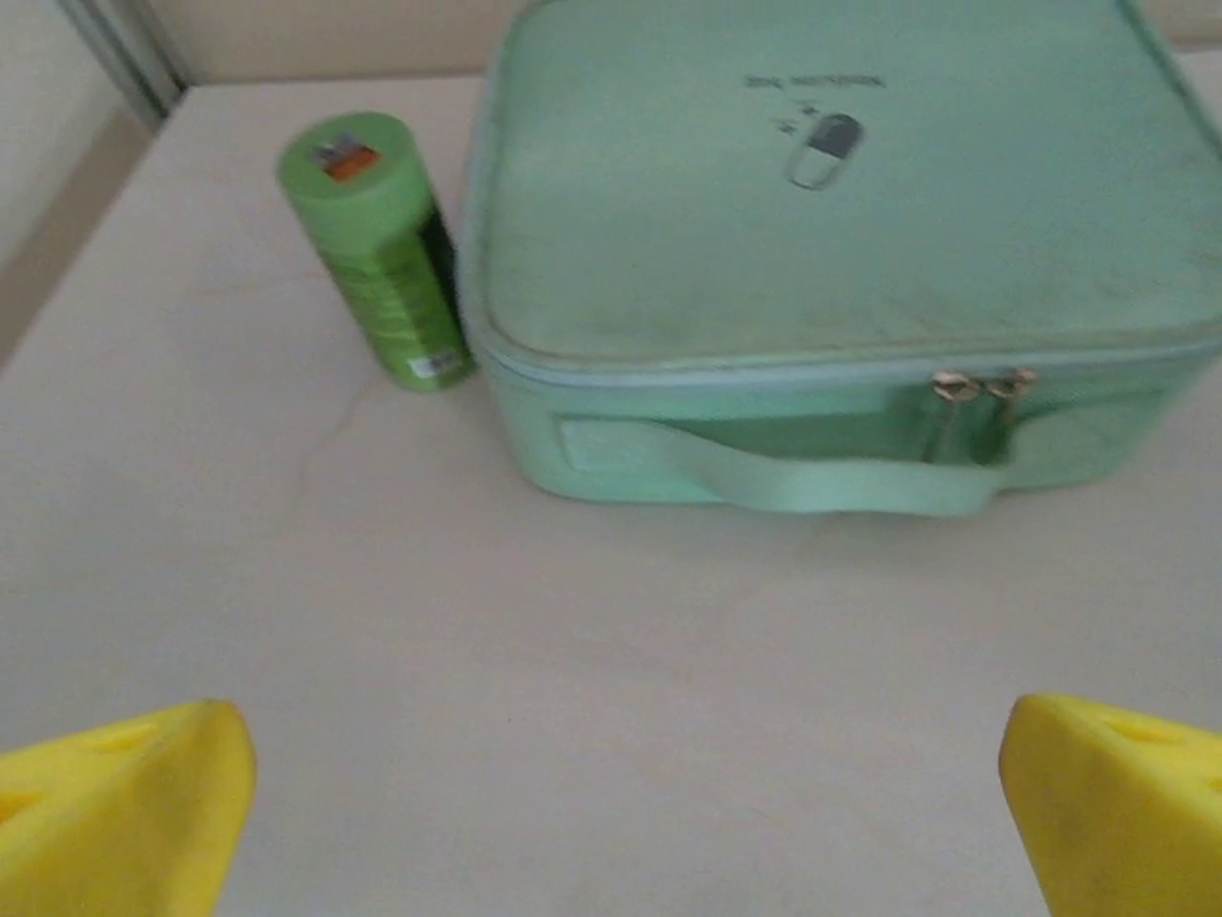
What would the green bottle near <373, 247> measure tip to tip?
113 mm.
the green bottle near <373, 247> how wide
45 mm.
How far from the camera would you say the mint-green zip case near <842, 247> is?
240 mm.
